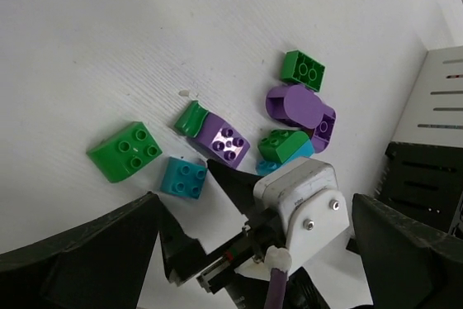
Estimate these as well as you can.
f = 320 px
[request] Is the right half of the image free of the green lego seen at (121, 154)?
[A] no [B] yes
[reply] B
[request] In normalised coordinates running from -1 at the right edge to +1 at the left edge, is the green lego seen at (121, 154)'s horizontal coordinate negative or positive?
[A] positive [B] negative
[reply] A
